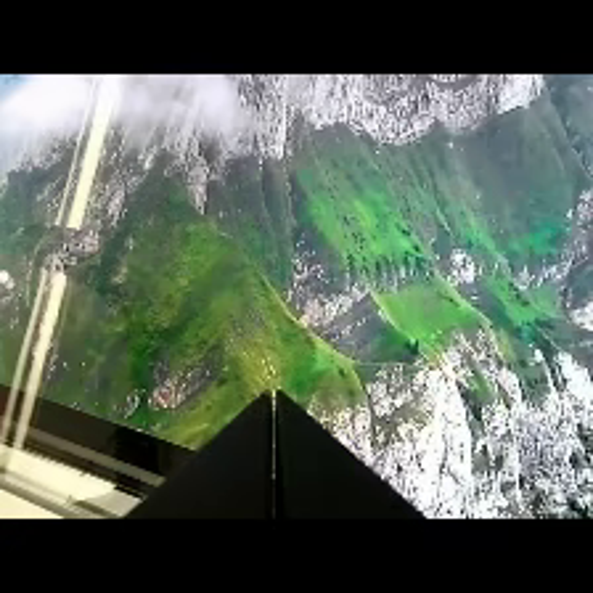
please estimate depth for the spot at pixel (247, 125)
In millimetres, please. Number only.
686
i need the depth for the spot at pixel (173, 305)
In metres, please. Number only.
0.687
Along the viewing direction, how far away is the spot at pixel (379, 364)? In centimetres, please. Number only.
57.7
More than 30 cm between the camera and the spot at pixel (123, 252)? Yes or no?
Yes.
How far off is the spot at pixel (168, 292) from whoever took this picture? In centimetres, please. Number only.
69.3
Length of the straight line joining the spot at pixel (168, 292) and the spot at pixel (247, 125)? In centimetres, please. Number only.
20.9
